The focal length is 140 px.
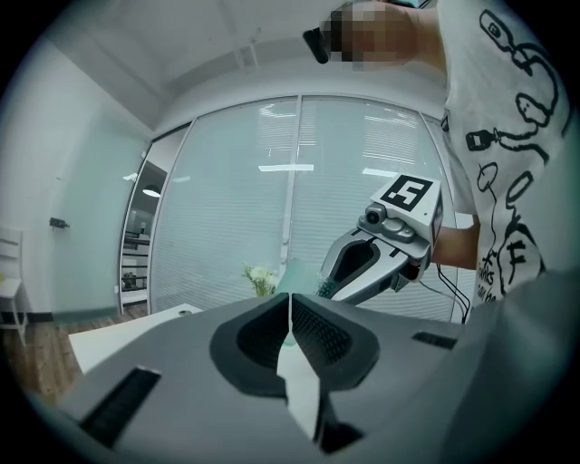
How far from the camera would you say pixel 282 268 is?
26.20 inches

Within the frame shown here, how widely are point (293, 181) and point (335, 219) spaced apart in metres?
0.315

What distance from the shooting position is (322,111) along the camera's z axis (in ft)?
2.713

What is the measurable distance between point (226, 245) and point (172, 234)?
501 millimetres

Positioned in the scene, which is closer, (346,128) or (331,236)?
(331,236)

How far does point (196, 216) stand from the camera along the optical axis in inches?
31.82

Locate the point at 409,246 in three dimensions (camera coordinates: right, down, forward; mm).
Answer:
(131, 18, 121)

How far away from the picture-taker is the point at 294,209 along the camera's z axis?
0.716 meters

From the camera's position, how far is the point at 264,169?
788mm

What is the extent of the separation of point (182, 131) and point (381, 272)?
2.080 metres

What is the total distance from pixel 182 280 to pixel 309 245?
2.811 ft

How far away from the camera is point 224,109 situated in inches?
39.34

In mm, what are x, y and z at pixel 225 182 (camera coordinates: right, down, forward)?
(-421, -309, 817)

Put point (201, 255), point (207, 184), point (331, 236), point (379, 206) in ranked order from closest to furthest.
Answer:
point (379, 206) < point (331, 236) < point (201, 255) < point (207, 184)

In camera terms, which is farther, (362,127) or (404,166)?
(362,127)

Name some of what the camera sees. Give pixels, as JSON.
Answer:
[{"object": "cup", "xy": [302, 271]}]

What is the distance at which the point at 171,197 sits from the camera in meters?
0.885

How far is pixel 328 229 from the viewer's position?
26.57 inches
